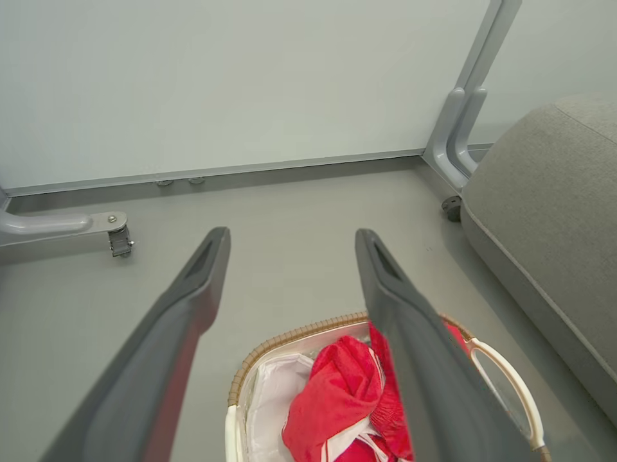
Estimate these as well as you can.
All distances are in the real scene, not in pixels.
The segment joining the point at (420, 92) and the point at (445, 269) has a length of 0.381 m.
Along the viewing axis, the point at (33, 354) lies beyond the point at (297, 417) by 0.104 m.
Straight-line distance, the point at (432, 141) to the point at (33, 354): 0.904 m.
In camera coordinates, the point at (87, 187) has a depth of 0.589 m.
Straight-line distance, the point at (87, 187) to the point at (9, 242): 0.170 m.
